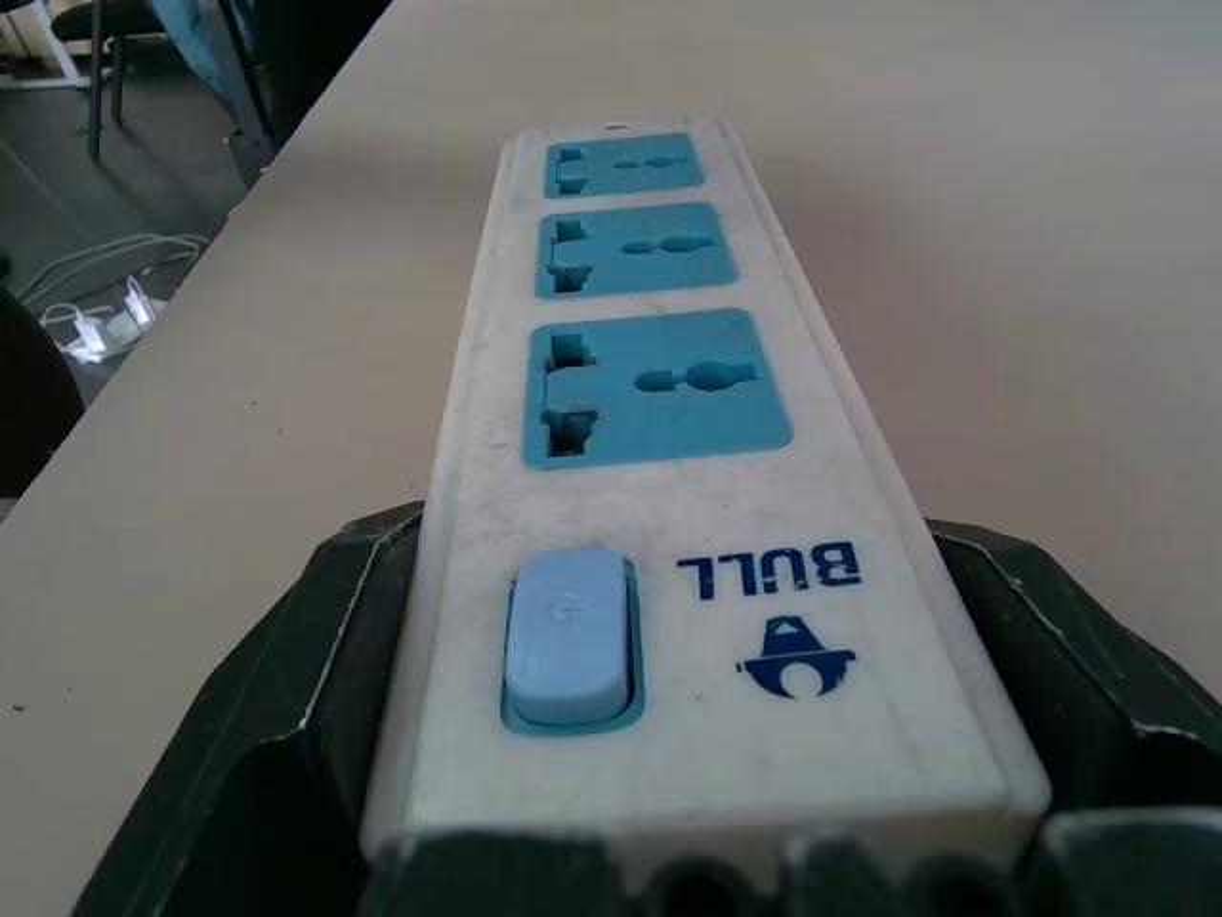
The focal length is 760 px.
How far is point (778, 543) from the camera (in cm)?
7.5
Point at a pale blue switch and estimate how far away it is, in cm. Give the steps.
Position in the image: (564, 637)
Edge pixels: (568, 551), (568, 725)
Span in pixels = 725 − 551 = 174 px
Physical span ≈ 1.6 cm
Depth = focal length × physical span ÷ span in pixels = 760 × 1.6 ÷ 174 = 7.0 cm
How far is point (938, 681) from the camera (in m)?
0.064
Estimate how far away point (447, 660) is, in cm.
6.9
